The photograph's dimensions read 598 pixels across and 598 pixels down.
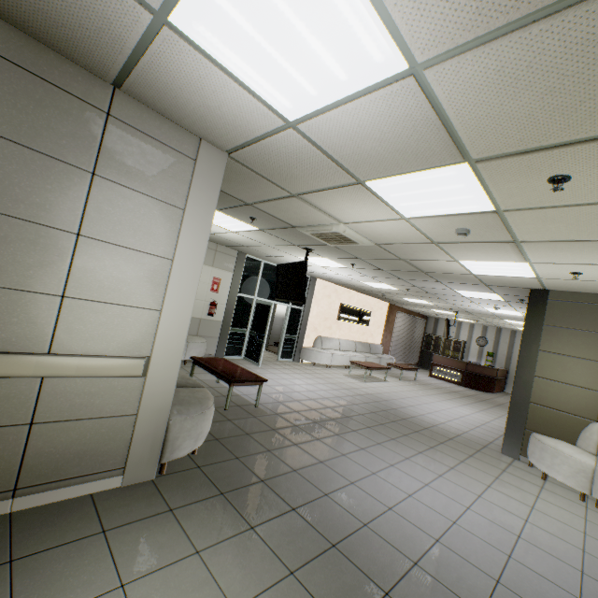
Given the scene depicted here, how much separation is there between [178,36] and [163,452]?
10.9ft

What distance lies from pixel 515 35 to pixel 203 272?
26.0 feet

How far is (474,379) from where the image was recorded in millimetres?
13922

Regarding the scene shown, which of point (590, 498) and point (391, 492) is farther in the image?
point (590, 498)

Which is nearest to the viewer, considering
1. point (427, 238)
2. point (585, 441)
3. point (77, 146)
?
point (77, 146)

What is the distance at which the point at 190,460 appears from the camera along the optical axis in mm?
3352

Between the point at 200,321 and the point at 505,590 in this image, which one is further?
the point at 200,321

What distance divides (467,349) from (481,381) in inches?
148

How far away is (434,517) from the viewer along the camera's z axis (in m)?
3.26

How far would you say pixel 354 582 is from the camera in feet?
7.29

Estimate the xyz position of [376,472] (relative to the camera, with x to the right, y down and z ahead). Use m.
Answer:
(1.03, 2.31, 3.99)

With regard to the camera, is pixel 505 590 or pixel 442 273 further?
pixel 442 273

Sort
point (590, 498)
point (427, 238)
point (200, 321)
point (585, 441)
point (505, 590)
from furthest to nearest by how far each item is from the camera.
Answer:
point (200, 321), point (585, 441), point (590, 498), point (427, 238), point (505, 590)

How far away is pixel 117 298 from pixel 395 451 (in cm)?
456

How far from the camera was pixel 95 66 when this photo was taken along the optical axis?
2.14m

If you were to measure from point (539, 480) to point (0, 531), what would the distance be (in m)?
6.74

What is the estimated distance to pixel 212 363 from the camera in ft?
19.2

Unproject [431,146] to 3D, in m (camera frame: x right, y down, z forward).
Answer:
(0.99, -1.14, 2.23)

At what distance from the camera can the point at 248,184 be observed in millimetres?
3711

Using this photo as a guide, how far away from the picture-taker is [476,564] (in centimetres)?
267

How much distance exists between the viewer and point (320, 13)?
4.67 feet

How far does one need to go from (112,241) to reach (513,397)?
23.2 feet

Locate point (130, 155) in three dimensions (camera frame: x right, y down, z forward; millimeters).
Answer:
(-1397, -1188, 2477)
